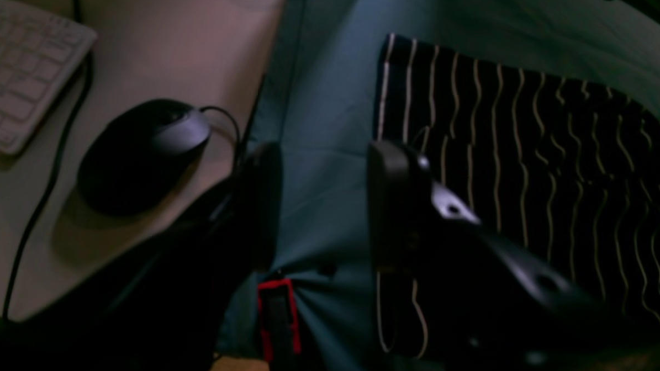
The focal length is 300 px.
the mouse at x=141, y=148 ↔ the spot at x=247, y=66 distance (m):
0.129
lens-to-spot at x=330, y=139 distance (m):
0.284
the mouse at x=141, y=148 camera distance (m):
0.220
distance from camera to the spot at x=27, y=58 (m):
0.244
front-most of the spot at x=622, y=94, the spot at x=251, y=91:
spot at x=251, y=91
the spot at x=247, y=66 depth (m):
0.294
